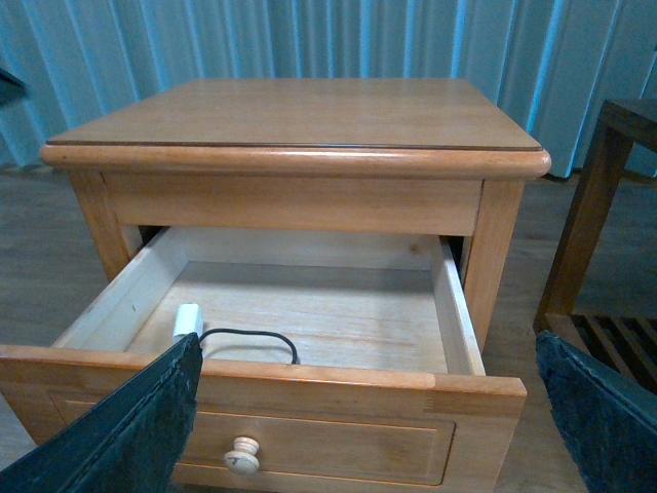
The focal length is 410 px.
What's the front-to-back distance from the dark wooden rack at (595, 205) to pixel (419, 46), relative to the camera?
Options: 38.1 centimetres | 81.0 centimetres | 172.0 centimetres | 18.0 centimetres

81.0 centimetres

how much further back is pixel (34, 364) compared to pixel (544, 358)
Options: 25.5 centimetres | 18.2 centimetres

18.2 centimetres

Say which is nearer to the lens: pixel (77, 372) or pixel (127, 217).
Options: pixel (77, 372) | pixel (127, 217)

pixel (77, 372)

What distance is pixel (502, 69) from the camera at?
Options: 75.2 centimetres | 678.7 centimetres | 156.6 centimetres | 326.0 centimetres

156.6 centimetres

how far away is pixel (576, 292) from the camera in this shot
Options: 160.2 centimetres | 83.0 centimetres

83.0 centimetres

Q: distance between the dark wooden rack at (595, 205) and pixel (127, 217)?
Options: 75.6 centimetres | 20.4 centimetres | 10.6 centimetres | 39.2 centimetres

75.6 centimetres

